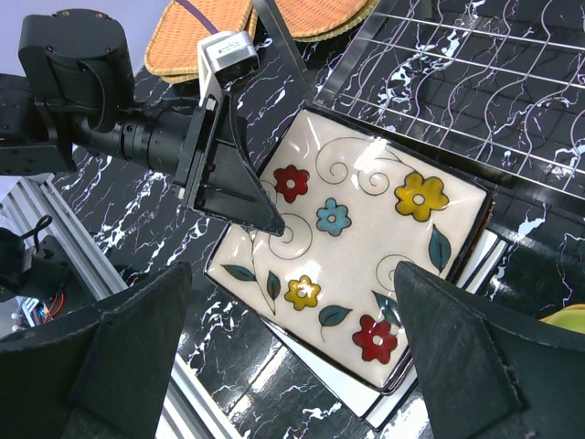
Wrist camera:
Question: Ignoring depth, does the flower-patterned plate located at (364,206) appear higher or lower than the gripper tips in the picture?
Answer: The flower-patterned plate located at (364,206) is higher in the picture.

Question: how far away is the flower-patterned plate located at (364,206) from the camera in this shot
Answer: Roughly 36.4 cm.

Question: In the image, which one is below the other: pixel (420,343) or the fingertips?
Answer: Pixel (420,343) appears below the fingertips in the image.

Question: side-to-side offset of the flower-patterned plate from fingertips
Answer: Approximately 7.2 cm right.

